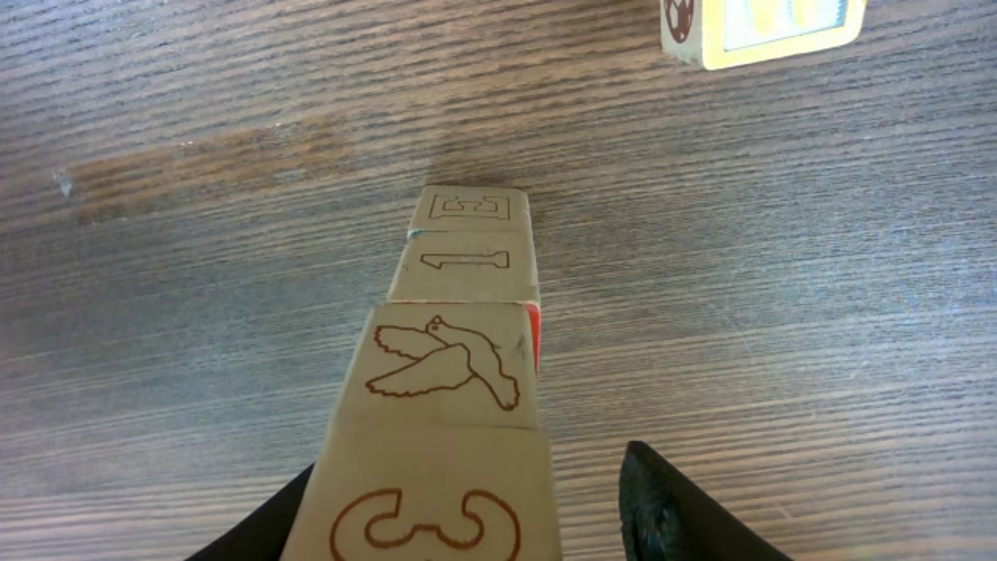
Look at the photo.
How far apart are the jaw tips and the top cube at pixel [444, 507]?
37 mm
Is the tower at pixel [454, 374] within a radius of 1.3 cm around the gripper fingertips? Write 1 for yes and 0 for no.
0
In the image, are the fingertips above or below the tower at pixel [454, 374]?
below
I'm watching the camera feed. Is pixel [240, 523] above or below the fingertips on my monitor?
below
